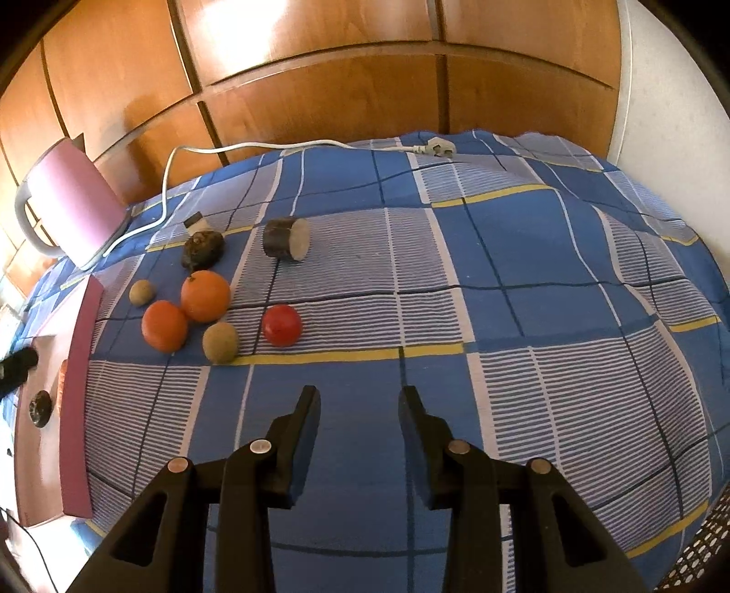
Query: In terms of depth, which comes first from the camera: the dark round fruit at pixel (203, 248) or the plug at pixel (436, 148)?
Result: the dark round fruit
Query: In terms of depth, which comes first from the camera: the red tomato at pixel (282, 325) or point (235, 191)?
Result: the red tomato at pixel (282, 325)
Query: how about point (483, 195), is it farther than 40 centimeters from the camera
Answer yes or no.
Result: no
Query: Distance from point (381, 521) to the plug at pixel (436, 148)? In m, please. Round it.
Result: 0.36 meters
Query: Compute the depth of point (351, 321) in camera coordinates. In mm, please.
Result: 180 millimeters
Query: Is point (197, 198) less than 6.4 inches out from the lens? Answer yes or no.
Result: no
